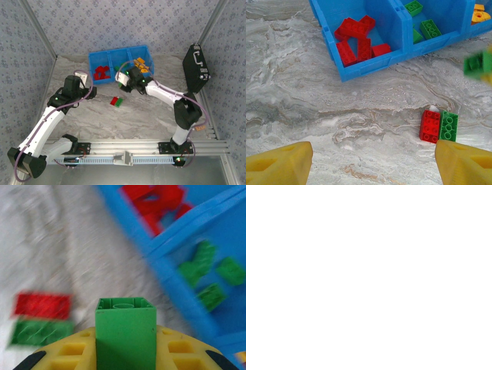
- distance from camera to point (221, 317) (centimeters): 21.6
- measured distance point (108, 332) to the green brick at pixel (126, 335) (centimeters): 0.9
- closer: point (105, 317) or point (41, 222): point (105, 317)
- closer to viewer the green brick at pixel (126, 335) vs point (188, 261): green brick at pixel (126, 335)
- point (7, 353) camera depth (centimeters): 18.1
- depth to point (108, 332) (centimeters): 7.2
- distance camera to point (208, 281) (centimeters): 28.1
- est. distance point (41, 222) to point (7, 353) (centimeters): 18.7
